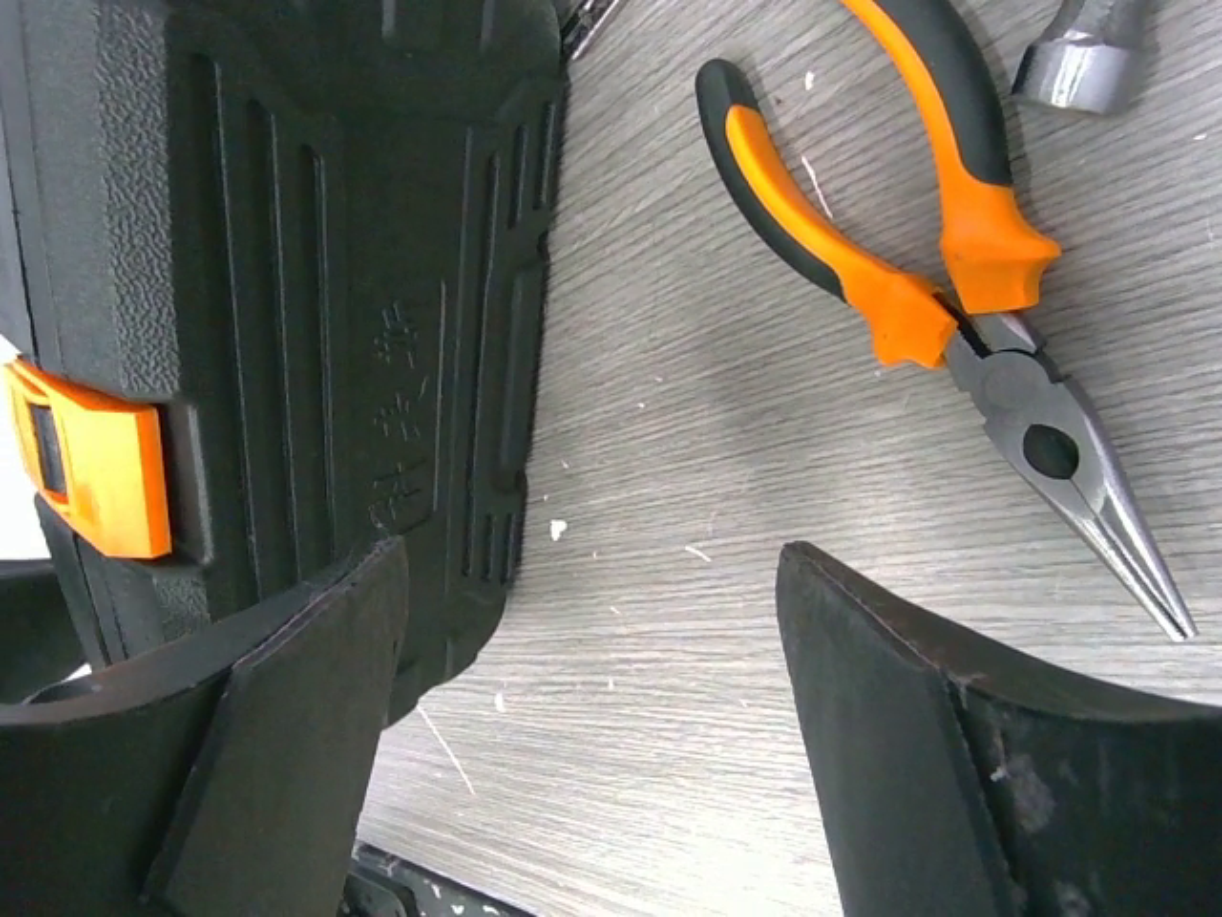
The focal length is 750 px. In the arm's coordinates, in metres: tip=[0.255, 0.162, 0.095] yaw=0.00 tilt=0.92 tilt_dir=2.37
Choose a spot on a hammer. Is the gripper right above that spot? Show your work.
Hammer: at (1083, 65)
Going straight down, the gripper lands at: (803, 469)
Offset right in the image ~ 0.059 m
Offset up in the image ~ 0.090 m
Image right, in the arm's axes = (cos(yaw), sin(yaw)) = (cos(0.00), sin(0.00)) = (1.000, 0.000)
Image up, in the arm's axes = (-sin(yaw), cos(yaw)) = (0.000, 1.000)
Move = offset right * image right + offset up * image up = 0.059 * (1.000, 0.000) + 0.090 * (0.000, 1.000) = (0.059, 0.090) m
Goal = tip + move = (0.255, 0.162) + (0.059, 0.090) = (0.314, 0.252) m
Length of the move = sqrt(0.059**2 + 0.090**2) = 0.108 m
Lined up (within 0.02 m)? 0.108 >= 0.02, so no
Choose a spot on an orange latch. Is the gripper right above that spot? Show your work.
Orange latch: at (90, 444)
Going straight down, the gripper lands at: (803, 469)
Offset right in the image ~ -0.092 m
Offset up in the image ~ 0.019 m
Image right, in the arm's axes = (cos(yaw), sin(yaw)) = (cos(0.00), sin(0.00)) = (1.000, 0.000)
Image up, in the arm's axes = (-sin(yaw), cos(yaw)) = (0.000, 1.000)
Move = offset right * image right + offset up * image up = -0.092 * (1.000, 0.000) + 0.019 * (0.000, 1.000) = (-0.092, 0.019) m
Goal = tip + move = (0.255, 0.162) + (-0.092, 0.019) = (0.163, 0.181) m
Length of the move = sqrt((-0.092)**2 + 0.019**2) = 0.094 m
Lined up (within 0.02 m)? 0.094 >= 0.02, so no
